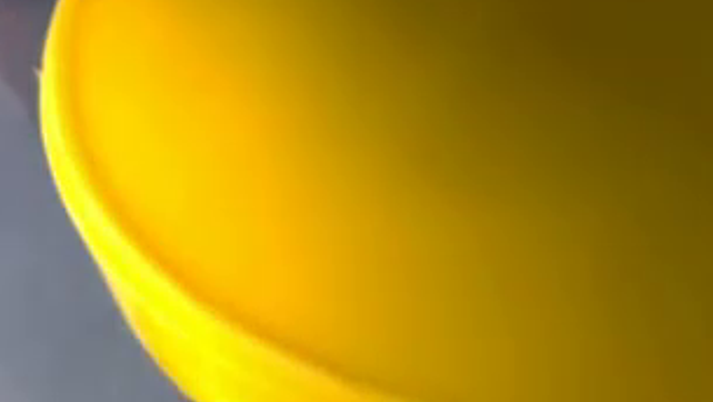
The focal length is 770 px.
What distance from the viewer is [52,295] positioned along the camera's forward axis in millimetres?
312

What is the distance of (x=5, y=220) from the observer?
13.36 inches

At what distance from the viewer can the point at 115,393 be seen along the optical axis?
28.1cm

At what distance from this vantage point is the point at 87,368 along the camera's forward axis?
0.289 metres

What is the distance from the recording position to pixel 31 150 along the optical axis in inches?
14.35
